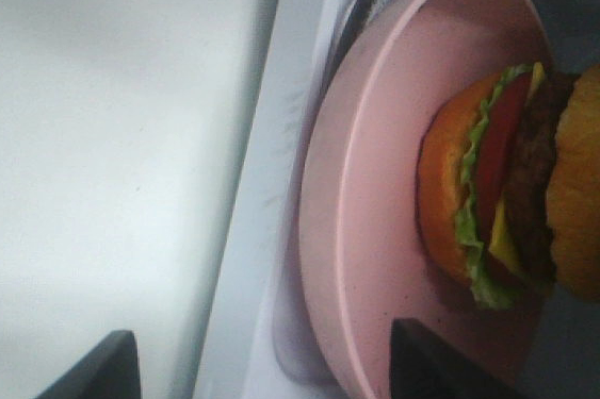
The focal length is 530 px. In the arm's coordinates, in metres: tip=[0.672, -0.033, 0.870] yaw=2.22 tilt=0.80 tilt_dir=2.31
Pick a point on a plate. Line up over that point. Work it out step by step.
Plate: at (366, 253)
Spot straight below the gripper: (51, 255)
Gap right in the image ≈ 0.131 m
Gap up in the image ≈ -0.021 m
Image right, in the arm's axes = (cos(yaw), sin(yaw)) = (cos(2.22), sin(2.22)) = (-0.605, 0.797)
Image up, in the arm's axes = (-sin(yaw), cos(yaw)) = (-0.797, -0.605)
Move = gap right × image right + gap up × image up = 0.131 × (-0.605, 0.797) + (-0.021) × (-0.797, -0.605) = (-0.063, 0.117) m
Target = tip + move = (0.672, -0.033) + (-0.063, 0.117) = (0.609, 0.084) m
Distance to move = √((-0.063)² + 0.117²) = 0.133 m
Lined up before moving (within 0.02 m)? 0.133 ≥ 0.02, so no
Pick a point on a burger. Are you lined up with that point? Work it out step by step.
Burger: at (499, 190)
Spot straight below the gripper: (51, 255)
Gap right in the image ≈ 0.166 m
Gap up in the image ≈ 0.011 m
Image right, in the arm's axes = (cos(yaw), sin(yaw)) = (cos(2.22), sin(2.22)) = (-0.605, 0.797)
Image up, in the arm's axes = (-sin(yaw), cos(yaw)) = (-0.797, -0.605)
Move = gap right × image right + gap up × image up = 0.166 × (-0.605, 0.797) + 0.011 × (-0.797, -0.605) = (-0.109, 0.126) m
Target = tip + move = (0.672, -0.033) + (-0.109, 0.126) = (0.563, 0.093) m
Distance to move = √((-0.109)² + 0.126²) = 0.167 m
Lined up (within 0.02 m)? 0.167 ≥ 0.02, so no
